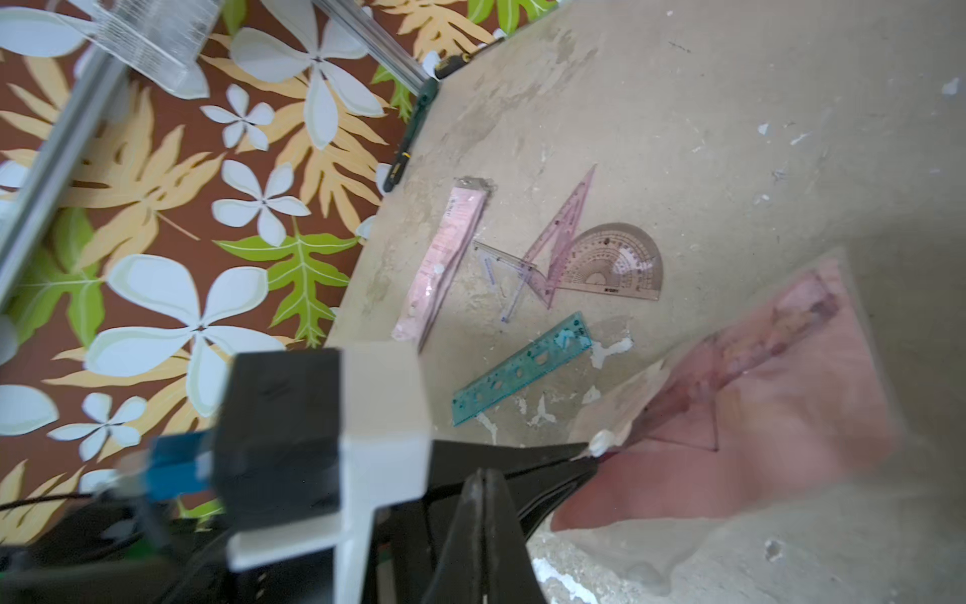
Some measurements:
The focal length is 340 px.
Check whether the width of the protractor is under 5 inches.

Yes

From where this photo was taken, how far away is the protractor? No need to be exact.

The depth is 10 inches.

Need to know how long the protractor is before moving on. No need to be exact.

It's 3 inches long.

